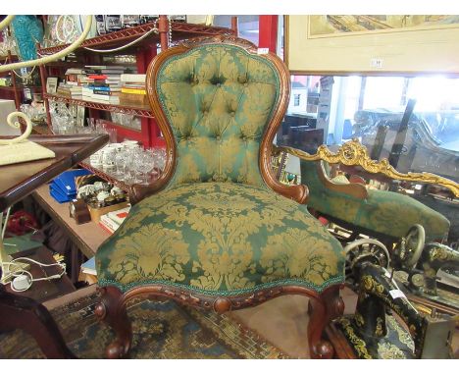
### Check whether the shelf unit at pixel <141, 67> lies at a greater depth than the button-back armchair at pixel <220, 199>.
yes

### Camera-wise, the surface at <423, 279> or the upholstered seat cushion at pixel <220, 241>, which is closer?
The upholstered seat cushion at pixel <220, 241> is nearer.

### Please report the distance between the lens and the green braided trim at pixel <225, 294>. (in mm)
The green braided trim at pixel <225, 294> sits about 1157 millimeters away.

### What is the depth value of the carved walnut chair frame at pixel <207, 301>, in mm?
That's 1167 millimeters.

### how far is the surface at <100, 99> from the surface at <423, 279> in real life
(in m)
Estimated: 1.512 meters.

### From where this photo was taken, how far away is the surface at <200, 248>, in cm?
Around 113.8 centimeters.

